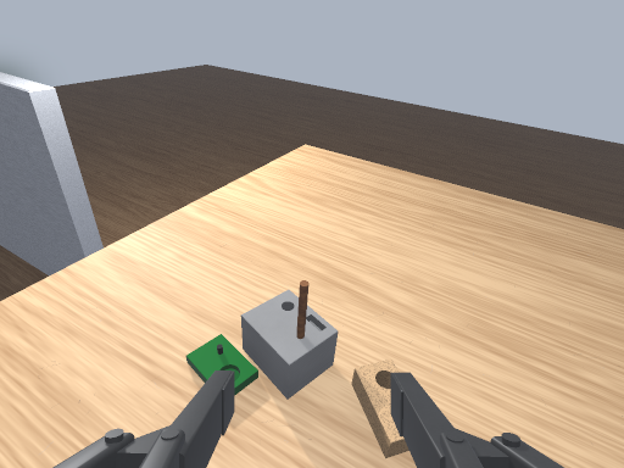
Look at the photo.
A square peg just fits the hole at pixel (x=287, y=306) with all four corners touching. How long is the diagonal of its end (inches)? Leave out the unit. 0.6
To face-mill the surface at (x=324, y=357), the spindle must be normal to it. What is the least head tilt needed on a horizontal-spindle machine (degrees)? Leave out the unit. 0
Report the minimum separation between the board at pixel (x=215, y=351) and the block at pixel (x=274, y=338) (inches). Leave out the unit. 0.3
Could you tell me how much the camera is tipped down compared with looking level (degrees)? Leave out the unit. 33
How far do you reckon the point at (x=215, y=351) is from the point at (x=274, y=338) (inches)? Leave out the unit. 3.1
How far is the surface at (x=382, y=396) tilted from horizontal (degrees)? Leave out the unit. 0
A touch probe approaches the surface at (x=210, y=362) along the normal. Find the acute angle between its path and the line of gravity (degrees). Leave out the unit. 0
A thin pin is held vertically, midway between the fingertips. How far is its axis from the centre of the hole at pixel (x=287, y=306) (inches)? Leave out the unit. 7.7
